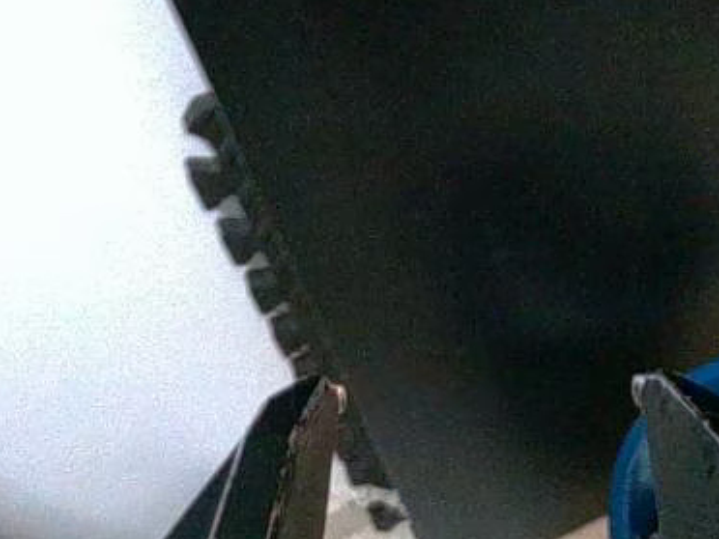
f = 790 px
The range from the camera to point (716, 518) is 83 millimeters.
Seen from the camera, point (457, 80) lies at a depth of 351 millimeters.
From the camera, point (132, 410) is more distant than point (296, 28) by 316 millimeters.
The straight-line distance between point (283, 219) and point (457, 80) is 105 millimeters.
